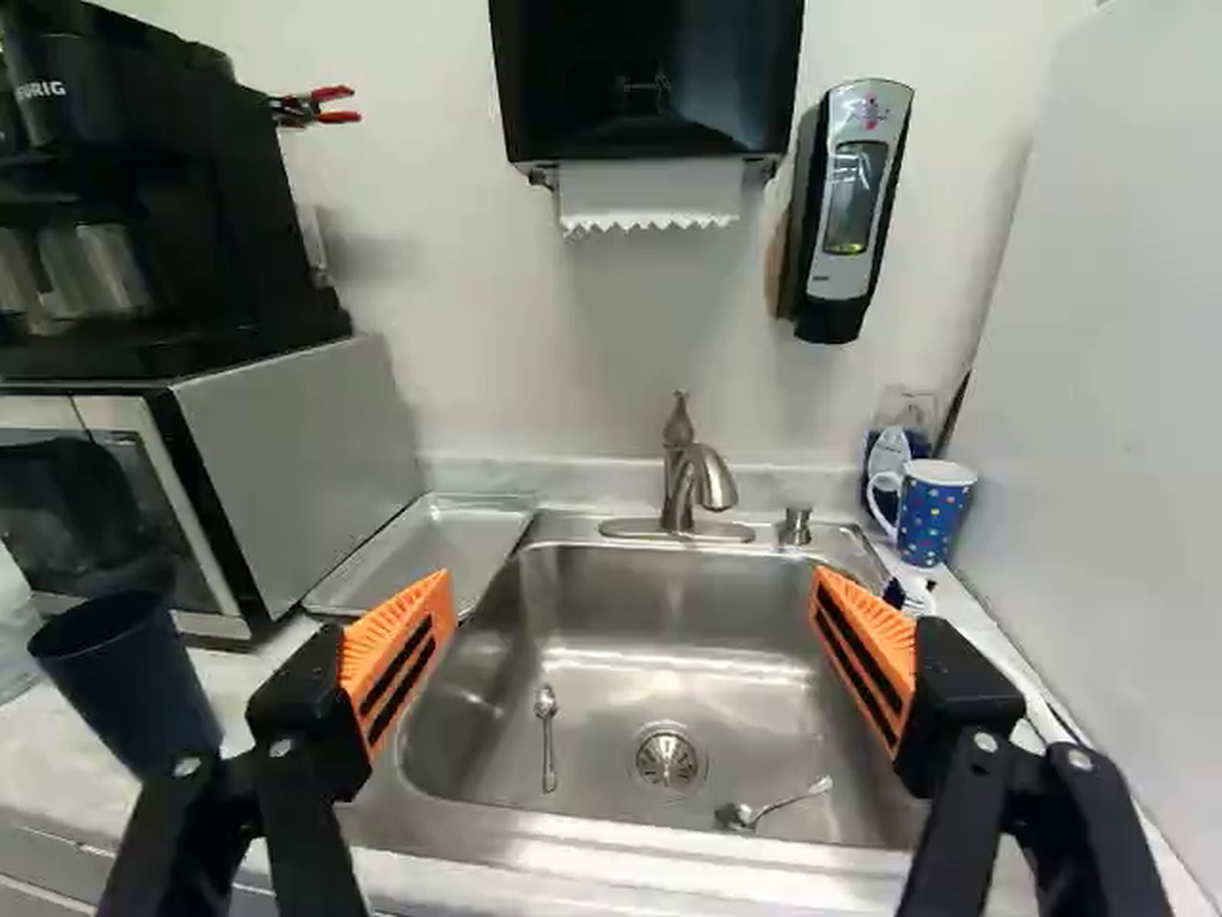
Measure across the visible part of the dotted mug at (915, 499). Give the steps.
True size ≈ 12.9 cm
Endpoints: (897, 544), (931, 461)
Size in pixels = √((931 − 897)² + (544 − 461)²) = 90 px
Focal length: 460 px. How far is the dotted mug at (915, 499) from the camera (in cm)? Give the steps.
Depth = focal length × true size ÷ size in pixels = 460 × 12.9 ÷ 90 = 65.9 cm
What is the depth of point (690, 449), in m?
0.602
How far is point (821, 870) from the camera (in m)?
0.342
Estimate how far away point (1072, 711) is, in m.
0.450
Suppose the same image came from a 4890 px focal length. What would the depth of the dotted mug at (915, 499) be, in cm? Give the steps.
Depth = focal length × true size ÷ size in pixels = 4890 × 12.9 ÷ 90 = 700.9 cm
